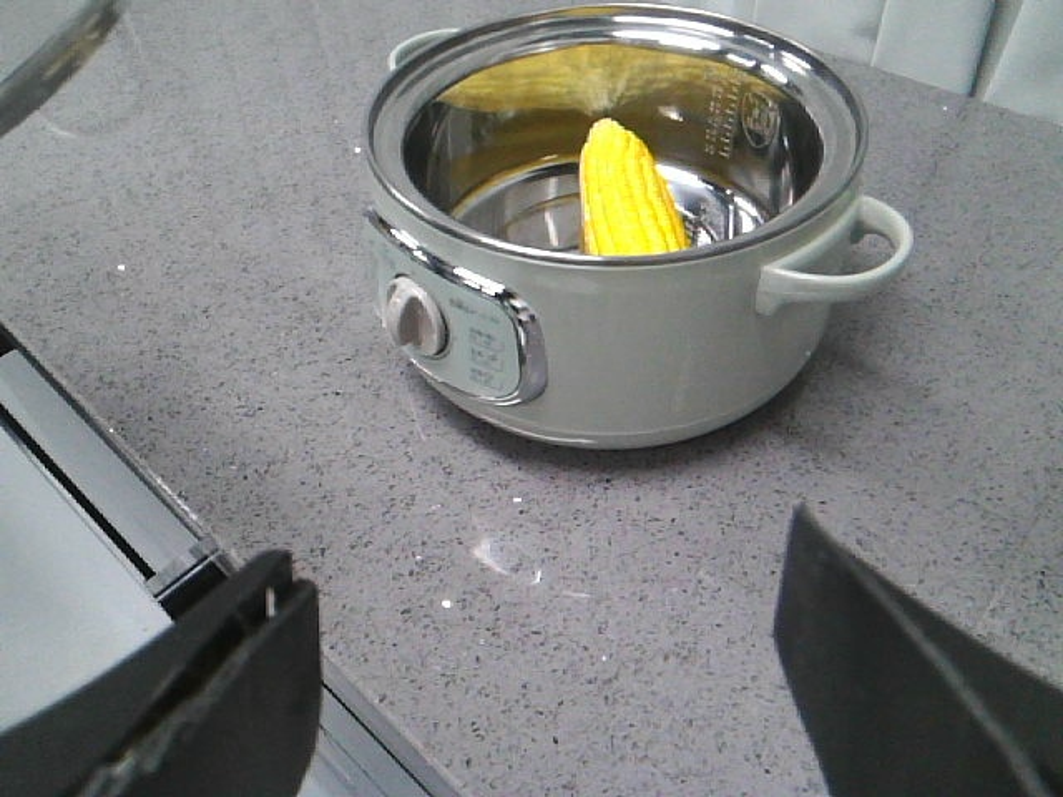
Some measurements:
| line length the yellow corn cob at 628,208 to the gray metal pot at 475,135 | 0.110 meters |
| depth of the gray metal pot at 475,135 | 0.464 meters |
